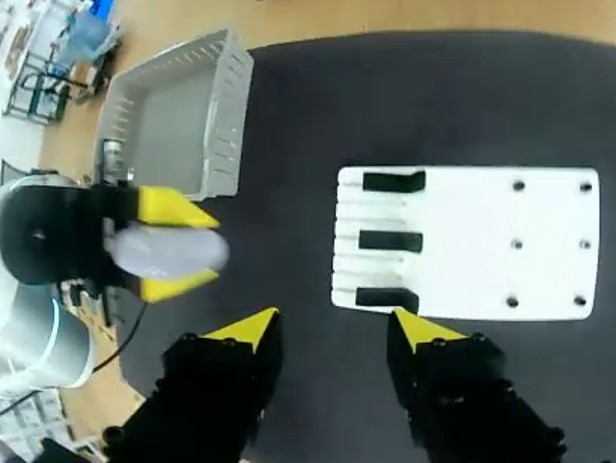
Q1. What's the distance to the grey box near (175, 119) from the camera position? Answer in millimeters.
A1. 510

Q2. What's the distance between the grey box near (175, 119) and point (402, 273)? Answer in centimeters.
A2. 45.4

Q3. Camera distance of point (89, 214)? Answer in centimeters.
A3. 18.7

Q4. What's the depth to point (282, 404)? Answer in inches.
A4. 15.8

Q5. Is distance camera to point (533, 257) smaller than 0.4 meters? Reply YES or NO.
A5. YES.

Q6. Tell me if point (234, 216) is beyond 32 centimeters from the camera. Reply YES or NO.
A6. YES.

